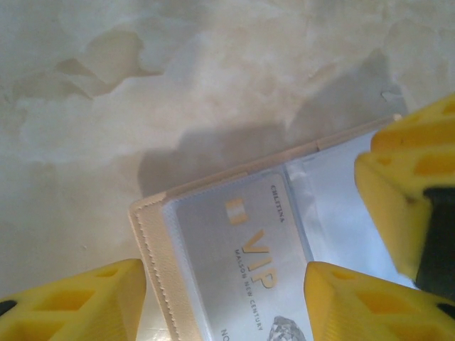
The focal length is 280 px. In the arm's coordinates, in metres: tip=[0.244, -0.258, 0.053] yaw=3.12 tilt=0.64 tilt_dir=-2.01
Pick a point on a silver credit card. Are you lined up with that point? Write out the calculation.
Silver credit card: pixel (245, 245)
Going straight down, the gripper lands at: (204, 258)
Gap right in the picture ~ 0.019 m
Gap up in the picture ~ 0.005 m
Picture right, in the arm's axes = (cos(yaw), sin(yaw)) = (cos(3.12), sin(3.12)) = (-1.000, 0.022)
Picture up, in the arm's axes = (-sin(yaw), cos(yaw)) = (-0.022, -1.000)
Move = gap right * picture right + gap up * picture up = 0.019 * (-1.000, 0.022) + 0.005 * (-0.022, -1.000) = (-0.019, -0.005) m
New position = tip + move = (0.244, -0.258) + (-0.019, -0.005) = (0.225, -0.263) m
Distance to move = sqrt((-0.019)**2 + (-0.005)**2) = 0.01965 m
Lined up (within 0.02 m)? 0.01965 < 0.02, so yes
